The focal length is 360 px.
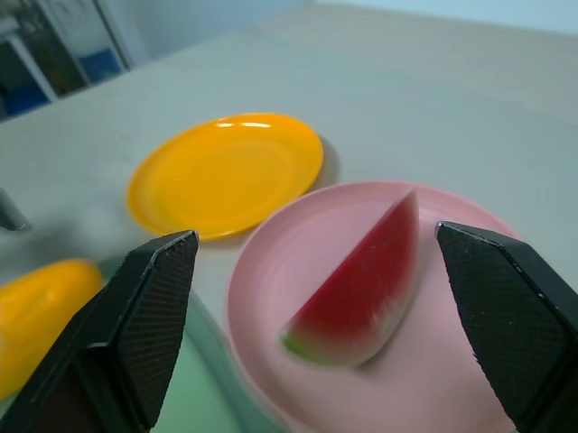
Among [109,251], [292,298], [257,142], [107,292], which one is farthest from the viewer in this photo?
[257,142]

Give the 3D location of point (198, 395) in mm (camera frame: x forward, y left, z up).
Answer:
(208, 51, -106)

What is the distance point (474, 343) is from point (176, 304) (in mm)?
71

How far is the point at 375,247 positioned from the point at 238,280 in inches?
3.83

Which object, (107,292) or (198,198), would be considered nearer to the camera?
(107,292)

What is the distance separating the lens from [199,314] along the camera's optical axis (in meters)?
0.248

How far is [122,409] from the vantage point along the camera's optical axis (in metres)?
0.061

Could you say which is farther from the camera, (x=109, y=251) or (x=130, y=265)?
(x=109, y=251)

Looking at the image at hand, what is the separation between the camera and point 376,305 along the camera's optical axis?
7.35 inches

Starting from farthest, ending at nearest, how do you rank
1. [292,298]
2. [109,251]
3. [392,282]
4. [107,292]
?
[109,251] > [292,298] > [392,282] > [107,292]

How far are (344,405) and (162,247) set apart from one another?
154 mm

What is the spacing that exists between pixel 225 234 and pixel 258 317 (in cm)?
8.2

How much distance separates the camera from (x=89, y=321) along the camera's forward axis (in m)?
0.060

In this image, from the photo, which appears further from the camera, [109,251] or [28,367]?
[109,251]

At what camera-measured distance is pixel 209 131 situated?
42.3 cm

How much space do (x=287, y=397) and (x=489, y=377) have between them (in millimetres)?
139

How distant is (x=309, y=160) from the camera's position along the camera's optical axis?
349mm

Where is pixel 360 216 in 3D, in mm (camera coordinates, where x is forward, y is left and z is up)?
(281, -60, -1)

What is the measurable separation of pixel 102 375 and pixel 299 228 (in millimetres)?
227

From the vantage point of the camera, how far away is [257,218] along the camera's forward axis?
0.296 m

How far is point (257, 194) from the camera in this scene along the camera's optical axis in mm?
332

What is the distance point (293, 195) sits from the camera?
1.024ft

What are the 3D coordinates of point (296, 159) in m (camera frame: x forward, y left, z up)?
(0.360, -0.012, 0.057)
